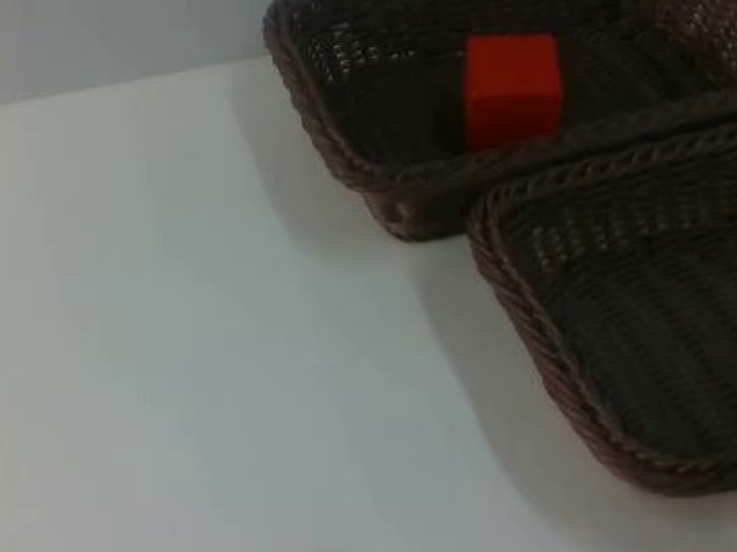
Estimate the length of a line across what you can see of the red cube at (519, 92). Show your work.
True size ≈ 5.1 cm
Edges: (465, 92), (561, 92)
Size in the image = 561 - 465 = 96 px
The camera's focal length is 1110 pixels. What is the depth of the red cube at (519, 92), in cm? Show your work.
Depth = focal length × true size / size in the image = 1110 × 5.1 / 96 = 59.0 cm
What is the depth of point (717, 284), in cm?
57.0
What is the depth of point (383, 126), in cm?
67.1
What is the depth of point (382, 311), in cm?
59.3
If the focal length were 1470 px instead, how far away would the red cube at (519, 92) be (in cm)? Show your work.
Depth = focal length × true size / size in the image = 1470 × 5.1 / 96 = 78.1 cm
